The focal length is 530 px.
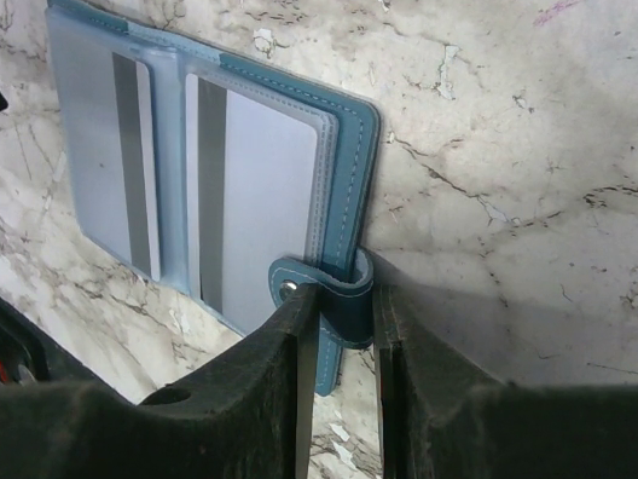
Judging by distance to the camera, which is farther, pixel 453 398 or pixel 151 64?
pixel 151 64

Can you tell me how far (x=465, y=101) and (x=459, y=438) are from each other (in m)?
0.093

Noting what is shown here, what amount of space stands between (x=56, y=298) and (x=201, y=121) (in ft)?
0.733

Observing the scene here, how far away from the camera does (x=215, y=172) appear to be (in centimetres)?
17.1

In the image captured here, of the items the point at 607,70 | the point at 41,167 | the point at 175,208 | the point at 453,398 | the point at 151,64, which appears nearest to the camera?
the point at 453,398

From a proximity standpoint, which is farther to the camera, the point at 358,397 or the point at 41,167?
the point at 41,167

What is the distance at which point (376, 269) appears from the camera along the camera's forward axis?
0.151 m

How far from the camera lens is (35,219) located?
314 mm

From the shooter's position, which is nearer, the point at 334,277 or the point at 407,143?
the point at 407,143

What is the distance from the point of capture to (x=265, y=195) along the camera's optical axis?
0.523 ft

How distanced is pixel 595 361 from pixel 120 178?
0.172 meters

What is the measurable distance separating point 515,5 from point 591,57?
1.9 cm

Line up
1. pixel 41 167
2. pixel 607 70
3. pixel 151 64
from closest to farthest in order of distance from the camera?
pixel 607 70 → pixel 151 64 → pixel 41 167

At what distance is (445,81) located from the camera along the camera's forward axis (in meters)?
0.117

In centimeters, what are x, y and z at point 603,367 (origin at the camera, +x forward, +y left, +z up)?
(11.5, -6.6, -3.0)

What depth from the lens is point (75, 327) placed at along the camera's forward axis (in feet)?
1.094

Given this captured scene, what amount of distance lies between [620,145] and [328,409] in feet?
0.446

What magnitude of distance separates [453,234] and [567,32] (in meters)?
0.053

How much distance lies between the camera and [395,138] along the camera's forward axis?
132 millimetres

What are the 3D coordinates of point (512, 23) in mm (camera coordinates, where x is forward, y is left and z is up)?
(103, -40, 44)

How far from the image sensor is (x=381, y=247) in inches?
5.81

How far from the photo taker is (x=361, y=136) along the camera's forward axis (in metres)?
0.133

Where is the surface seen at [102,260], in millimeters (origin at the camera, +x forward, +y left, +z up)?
(273, 107, -10)
